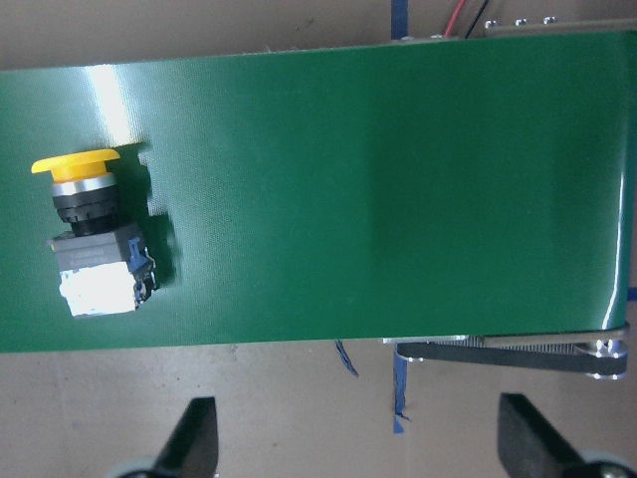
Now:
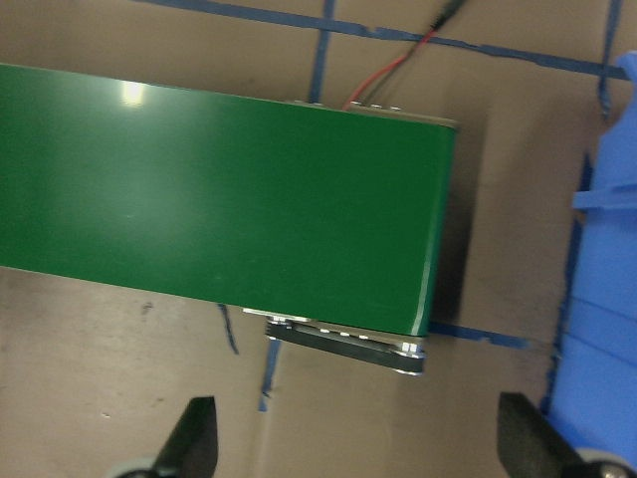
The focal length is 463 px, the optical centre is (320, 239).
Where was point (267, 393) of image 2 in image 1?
[401, 413]
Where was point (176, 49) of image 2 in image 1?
[197, 1]
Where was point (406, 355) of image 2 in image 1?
[603, 354]
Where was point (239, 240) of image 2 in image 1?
[362, 253]
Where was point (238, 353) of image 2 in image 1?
[358, 374]
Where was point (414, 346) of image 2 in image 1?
[613, 341]
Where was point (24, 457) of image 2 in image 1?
out of view
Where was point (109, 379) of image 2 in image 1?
hidden
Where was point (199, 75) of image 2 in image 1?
[236, 32]
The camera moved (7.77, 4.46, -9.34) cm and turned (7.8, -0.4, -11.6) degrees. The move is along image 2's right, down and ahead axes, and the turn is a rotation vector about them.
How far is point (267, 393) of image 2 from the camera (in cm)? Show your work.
In image 1: (401, 413)
Lens distortion: small
Without the rotation = (401, 413) rotated by (-7.8, 0.4, 11.6) degrees = (364, 504)
Parallax in y = 504 - 393 = 111 px
Pixels from centre = 504 - 239 = 265 px
Depth = (focal length * move down - pixels from centre * move ahead) / parallax = (463 * 4.46 - 265 * (-9.34)) / 111 = (2064.98 - (-2475.1)) / 111 = 4540.08 / 111 = 40.9 cm
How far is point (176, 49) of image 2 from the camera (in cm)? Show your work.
In image 1: (197, 1)
Lens distortion: small
Without the rotation = (197, 1) rotated by (-7.8, 0.4, 11.6) degrees = (249, 58)
Parallax in x = 249 - 176 = 73 px
Pixels from centre = 249 - 320 = -71 px
Depth = (focal length * move right - pixels from centre * move ahead) / parallax = (463 * 7.77 - (-71) * (-9.34)) / 73 = (3597.51 - 663.14) / 73 = 2934.37 / 73 = 40.2 cm
